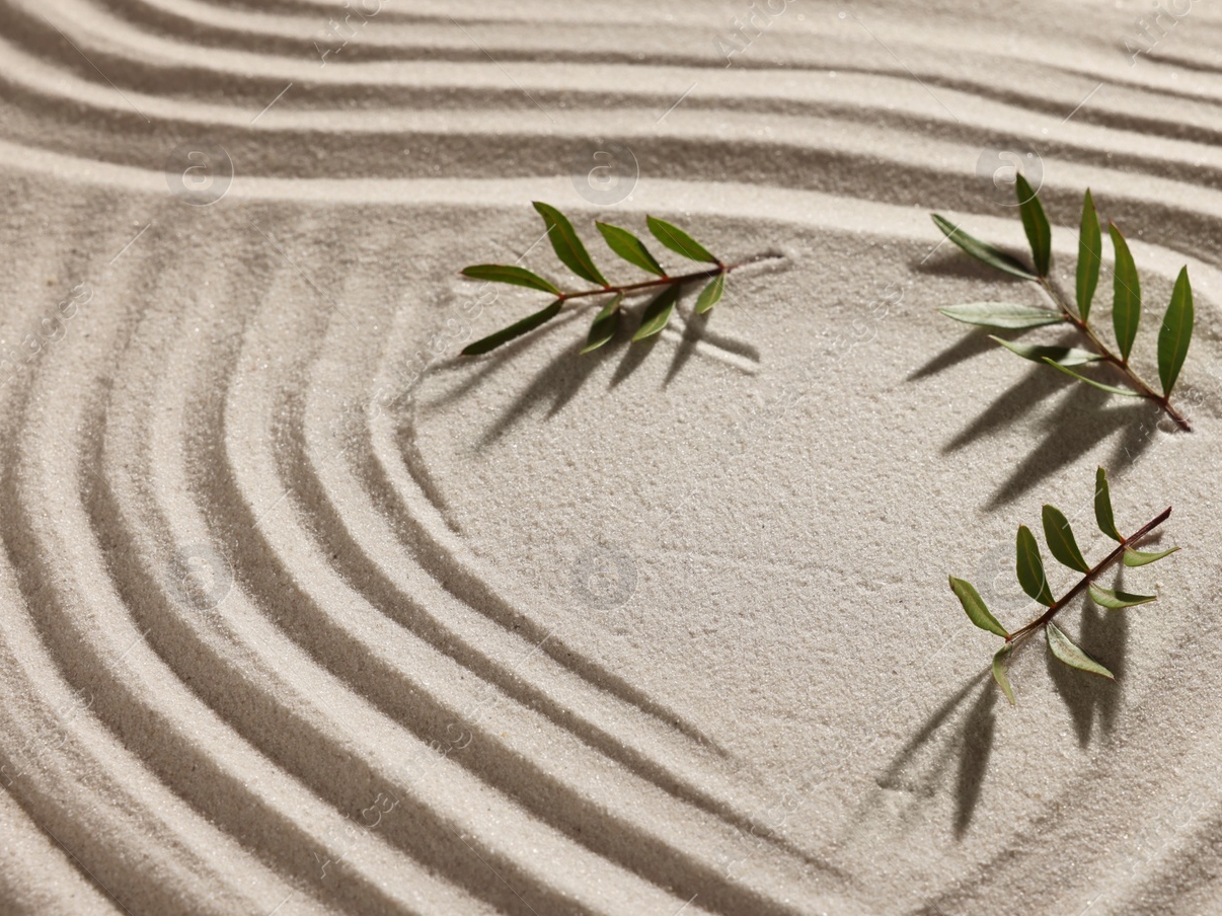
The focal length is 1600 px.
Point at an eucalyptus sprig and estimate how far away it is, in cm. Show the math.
Position in the image: (605, 288)
Opposite edges: (459, 272), (758, 258)
Size in the image = sqrt((758 - 459)^2 + (272 - 258)^2) = 299 px
Physical size ≈ 8.5 cm
Depth = focal length * physical size / size in the image = 1600 * 8.5 / 299 = 45.5 cm
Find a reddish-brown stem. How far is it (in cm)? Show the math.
Position in the image: (667, 280)
Opposite edges: (556, 299), (774, 256)
Size in the image = sqrt((774 - 556)^2 + (299 - 256)^2) = 222 px
Physical size ≈ 6.4 cm
Depth = focal length * physical size / size in the image = 1600 * 6.4 / 222 = 46.1 cm
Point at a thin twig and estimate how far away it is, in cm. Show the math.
Position in the image: (1091, 576)
Opposite edges: (1012, 642), (1172, 508)
Size in the image = sqrt((1172 - 1012)^2 + (642 - 508)^2) = 209 px
Physical size ≈ 5.4 cm
Depth = focal length * physical size / size in the image = 1600 * 5.4 / 209 = 41.3 cm
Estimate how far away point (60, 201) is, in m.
0.490
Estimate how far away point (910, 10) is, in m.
0.506
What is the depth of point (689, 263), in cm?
47.1
